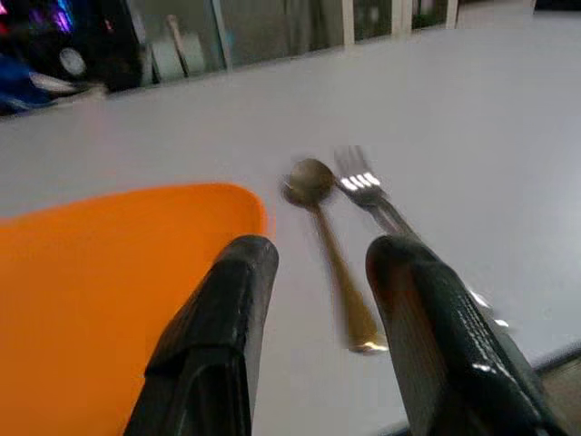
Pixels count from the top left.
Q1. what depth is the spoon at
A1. Approx. 227 mm

